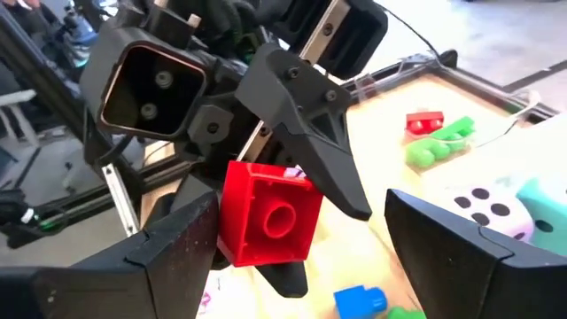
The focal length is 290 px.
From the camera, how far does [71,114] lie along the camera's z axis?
488 millimetres

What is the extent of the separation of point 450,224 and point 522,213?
0.992ft

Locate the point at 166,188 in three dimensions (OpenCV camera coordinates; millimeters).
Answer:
(-247, 62, 615)

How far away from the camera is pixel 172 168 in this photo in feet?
2.084

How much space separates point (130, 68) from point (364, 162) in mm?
454

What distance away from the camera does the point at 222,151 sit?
162mm

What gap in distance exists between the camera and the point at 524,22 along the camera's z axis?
2310 mm

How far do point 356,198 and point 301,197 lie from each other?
2.0 centimetres

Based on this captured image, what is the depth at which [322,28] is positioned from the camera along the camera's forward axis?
143 mm

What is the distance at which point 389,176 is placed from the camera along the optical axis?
490mm

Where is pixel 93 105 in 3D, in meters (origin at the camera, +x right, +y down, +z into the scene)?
(-0.089, -0.025, 0.134)

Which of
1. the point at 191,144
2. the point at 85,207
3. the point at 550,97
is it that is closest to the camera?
the point at 191,144

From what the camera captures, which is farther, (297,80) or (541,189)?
(541,189)

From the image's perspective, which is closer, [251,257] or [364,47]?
[251,257]

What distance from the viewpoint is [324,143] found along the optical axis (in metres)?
0.114

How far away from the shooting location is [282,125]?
0.388ft

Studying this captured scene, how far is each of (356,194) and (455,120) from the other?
0.538 m
